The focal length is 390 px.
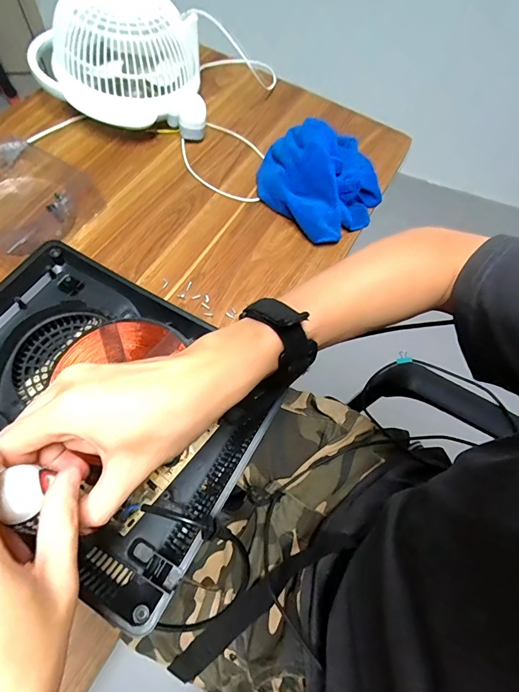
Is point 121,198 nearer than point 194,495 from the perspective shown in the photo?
No

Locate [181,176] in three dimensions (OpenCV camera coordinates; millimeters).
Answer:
(-126, -273, 627)

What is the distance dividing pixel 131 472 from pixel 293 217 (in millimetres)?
458

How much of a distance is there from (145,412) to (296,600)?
0.408 meters

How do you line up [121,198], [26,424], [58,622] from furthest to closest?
[121,198] → [26,424] → [58,622]

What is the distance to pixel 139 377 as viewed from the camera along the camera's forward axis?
24.1 centimetres

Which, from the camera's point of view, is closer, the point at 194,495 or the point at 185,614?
the point at 194,495

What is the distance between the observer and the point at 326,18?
22.88 inches

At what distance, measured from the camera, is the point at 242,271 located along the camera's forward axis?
0.554 meters

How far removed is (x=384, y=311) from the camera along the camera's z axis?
325 mm

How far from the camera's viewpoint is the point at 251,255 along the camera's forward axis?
56.2cm

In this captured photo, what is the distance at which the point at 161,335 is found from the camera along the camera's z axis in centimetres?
42.4

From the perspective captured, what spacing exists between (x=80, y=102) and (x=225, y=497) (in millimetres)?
617

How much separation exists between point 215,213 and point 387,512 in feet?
1.564

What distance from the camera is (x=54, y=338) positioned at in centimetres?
46.6

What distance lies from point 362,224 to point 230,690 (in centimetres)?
65.9

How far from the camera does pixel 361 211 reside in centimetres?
59.4

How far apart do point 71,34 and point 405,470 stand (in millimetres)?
797

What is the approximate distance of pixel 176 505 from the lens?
0.387 meters

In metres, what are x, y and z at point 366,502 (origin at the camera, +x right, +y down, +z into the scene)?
(0.143, 0.209, 0.517)

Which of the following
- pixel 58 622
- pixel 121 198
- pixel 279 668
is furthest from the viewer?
pixel 121 198

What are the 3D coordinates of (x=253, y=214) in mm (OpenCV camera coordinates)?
(-10, -203, 599)

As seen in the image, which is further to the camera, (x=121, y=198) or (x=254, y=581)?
(x=121, y=198)
